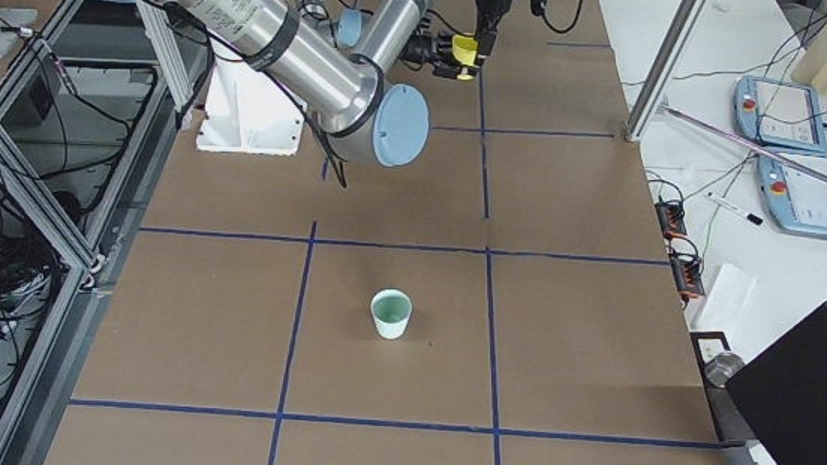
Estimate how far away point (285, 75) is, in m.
0.728
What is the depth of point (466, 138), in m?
1.448
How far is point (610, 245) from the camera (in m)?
1.249
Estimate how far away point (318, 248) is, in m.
1.240
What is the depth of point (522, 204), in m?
1.317
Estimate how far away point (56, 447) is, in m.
0.985
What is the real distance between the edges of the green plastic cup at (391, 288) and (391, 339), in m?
0.102
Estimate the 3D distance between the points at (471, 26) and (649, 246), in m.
0.624
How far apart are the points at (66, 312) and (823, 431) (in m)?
2.162
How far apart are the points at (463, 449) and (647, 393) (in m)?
0.372
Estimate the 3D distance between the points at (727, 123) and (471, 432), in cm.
128.8
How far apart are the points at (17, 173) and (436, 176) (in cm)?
129.8
